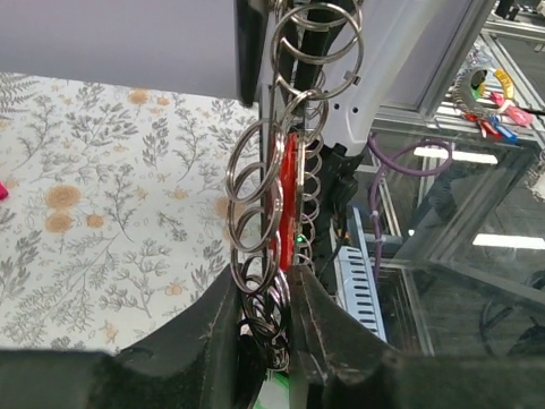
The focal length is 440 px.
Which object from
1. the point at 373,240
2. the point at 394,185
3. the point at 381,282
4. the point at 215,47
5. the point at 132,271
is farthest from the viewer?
the point at 215,47

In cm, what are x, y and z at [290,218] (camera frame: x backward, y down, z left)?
(-13.1, 0.4, -0.5)

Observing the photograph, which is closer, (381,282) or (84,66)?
(381,282)

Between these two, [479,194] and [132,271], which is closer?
[132,271]

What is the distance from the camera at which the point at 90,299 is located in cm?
44.7

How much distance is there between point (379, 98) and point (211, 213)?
0.813ft

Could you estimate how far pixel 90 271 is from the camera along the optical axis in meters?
0.469

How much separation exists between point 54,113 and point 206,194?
0.258m

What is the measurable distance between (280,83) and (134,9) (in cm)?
62.7

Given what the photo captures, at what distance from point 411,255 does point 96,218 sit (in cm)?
39.4

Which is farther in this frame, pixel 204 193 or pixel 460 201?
pixel 460 201

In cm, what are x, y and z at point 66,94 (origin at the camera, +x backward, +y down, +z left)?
(-66.2, -16.5, 30.9)

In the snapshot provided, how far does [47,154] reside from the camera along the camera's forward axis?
1.878 feet

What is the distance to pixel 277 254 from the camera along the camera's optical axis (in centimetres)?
12.4

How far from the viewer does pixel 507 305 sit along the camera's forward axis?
54.1cm

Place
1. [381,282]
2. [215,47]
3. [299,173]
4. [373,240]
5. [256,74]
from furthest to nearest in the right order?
1. [215,47]
2. [373,240]
3. [381,282]
4. [256,74]
5. [299,173]

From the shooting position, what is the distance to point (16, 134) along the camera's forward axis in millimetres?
589

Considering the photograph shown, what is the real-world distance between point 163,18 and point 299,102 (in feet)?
2.047

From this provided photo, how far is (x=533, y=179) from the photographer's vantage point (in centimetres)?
72.4

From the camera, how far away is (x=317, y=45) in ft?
0.459

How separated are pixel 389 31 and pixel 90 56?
513 mm

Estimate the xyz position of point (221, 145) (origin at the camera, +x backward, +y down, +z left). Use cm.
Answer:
(-64.4, -8.5, 7.4)

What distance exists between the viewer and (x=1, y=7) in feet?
2.141
